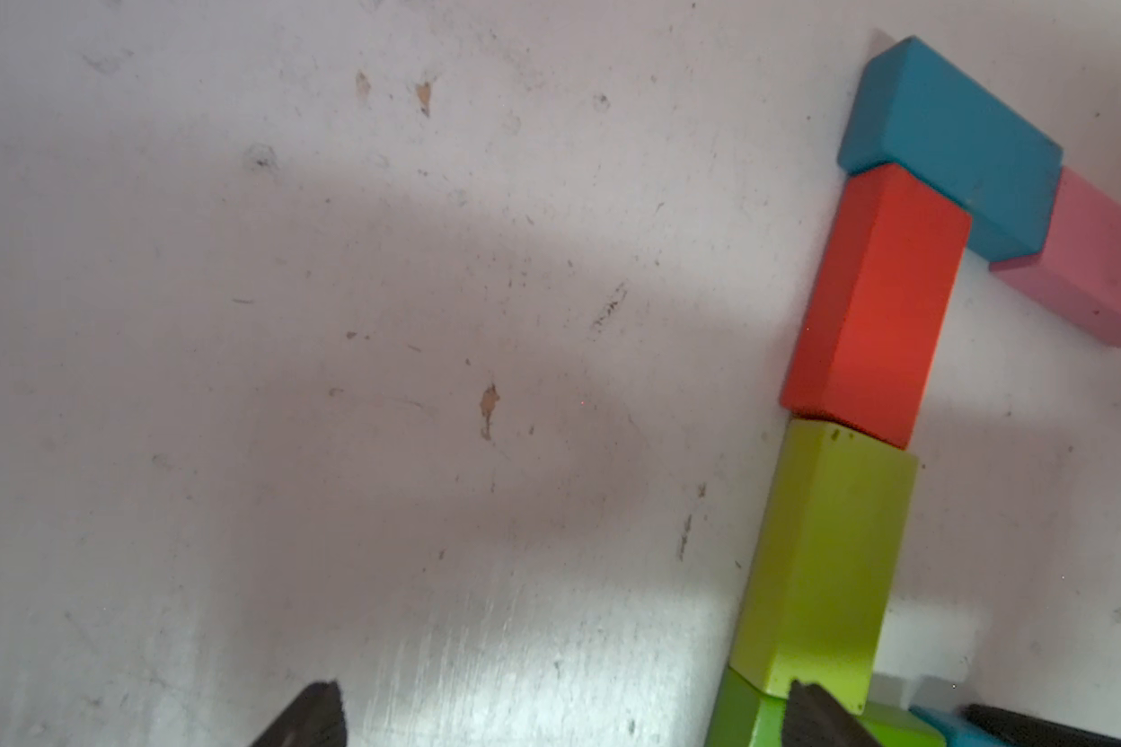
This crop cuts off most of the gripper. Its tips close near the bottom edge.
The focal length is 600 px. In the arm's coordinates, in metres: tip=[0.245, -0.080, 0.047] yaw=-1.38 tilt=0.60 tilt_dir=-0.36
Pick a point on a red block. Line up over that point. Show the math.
Red block: at (899, 232)
Going straight down, the gripper lands at: (501, 635)
Offset right in the image: about 0.094 m
Offset up in the image: about 0.086 m
Image right, in the arm's axes = (cos(yaw), sin(yaw)) = (cos(-1.38), sin(-1.38)) = (0.190, -0.982)
Image up, in the arm's axes = (-sin(yaw), cos(yaw)) = (0.982, 0.190)
Move = offset right * image right + offset up * image up = 0.094 * (0.190, -0.982) + 0.086 * (0.982, 0.190) = (0.102, -0.076) m
New position = tip + move = (0.245, -0.080) + (0.102, -0.076) = (0.347, -0.156) m
Distance to move = sqrt(0.102^2 + (-0.076)^2) = 0.127 m
Lined up to begin with (within 0.02 m)? 0.127 >= 0.02, so no
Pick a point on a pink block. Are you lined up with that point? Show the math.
Pink block: at (1108, 269)
Going straight down, the gripper lands at: (501, 635)
Offset right in the image: about 0.170 m
Offset up in the image: about 0.082 m
Image right, in the arm's axes = (cos(yaw), sin(yaw)) = (cos(-1.38), sin(-1.38)) = (0.190, -0.982)
Image up, in the arm's axes = (-sin(yaw), cos(yaw)) = (0.982, 0.190)
Move = offset right * image right + offset up * image up = 0.170 * (0.190, -0.982) + 0.082 * (0.982, 0.190) = (0.113, -0.151) m
New position = tip + move = (0.245, -0.080) + (0.113, -0.151) = (0.358, -0.231) m
Distance to move = sqrt(0.113^2 + (-0.151)^2) = 0.189 m
Lined up (within 0.02 m)? 0.189 >= 0.02, so no
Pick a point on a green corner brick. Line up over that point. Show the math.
Green corner brick: at (816, 602)
Going straight down, the gripper lands at: (501, 635)
Offset right in the image: about 0.070 m
Offset up in the image: about 0.004 m
Image right, in the arm's axes = (cos(yaw), sin(yaw)) = (cos(-1.38), sin(-1.38)) = (0.190, -0.982)
Image up, in the arm's axes = (-sin(yaw), cos(yaw)) = (0.982, 0.190)
Move = offset right * image right + offset up * image up = 0.070 * (0.190, -0.982) + 0.004 * (0.982, 0.190) = (0.017, -0.068) m
New position = tip + move = (0.245, -0.080) + (0.017, -0.068) = (0.262, -0.148) m
Distance to move = sqrt(0.017^2 + (-0.068)^2) = 0.070 m
Lined up to begin with (within 0.02 m)? 0.070 >= 0.02, so no
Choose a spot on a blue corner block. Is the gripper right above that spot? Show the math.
Blue corner block: at (929, 124)
Going straight down, the gripper lands at: (501, 635)
Offset right in the image: about 0.103 m
Offset up in the image: about 0.111 m
Image right, in the arm's axes = (cos(yaw), sin(yaw)) = (cos(-1.38), sin(-1.38)) = (0.190, -0.982)
Image up, in the arm's axes = (-sin(yaw), cos(yaw)) = (0.982, 0.190)
Move = offset right * image right + offset up * image up = 0.103 * (0.190, -0.982) + 0.111 * (0.982, 0.190) = (0.129, -0.080) m
New position = tip + move = (0.245, -0.080) + (0.129, -0.080) = (0.374, -0.160) m
Distance to move = sqrt(0.129^2 + (-0.080)^2) = 0.152 m
Lined up (within 0.02 m)? 0.152 >= 0.02, so no
